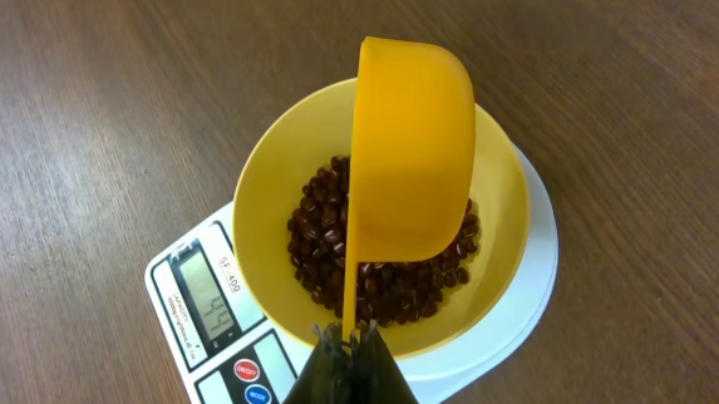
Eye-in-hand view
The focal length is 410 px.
What's the camera's distance to the surface at (587, 250)? Tell me briefly. -> Close to 22.3 cm.
depth of the surface at (500, 380)
Tell me briefly. -> Depth: 21.1 cm.
Say how far the surface at (500, 380) is from the surface at (587, 250). Tell me briefly. -> Approximately 8.5 cm.
Give the 3D distance separating the surface at (486, 9) and the surface at (29, 33). Tell me briefly. -> About 39.5 cm.
What is the distance between the surface at (43, 259) and the surface at (501, 372), measured point to point? Tell me briefly. -> They're about 30.7 cm apart.
The surface at (29, 33) and the surface at (486, 9): which one is nearer to the camera? Tell me briefly. -> Should be the surface at (486, 9).
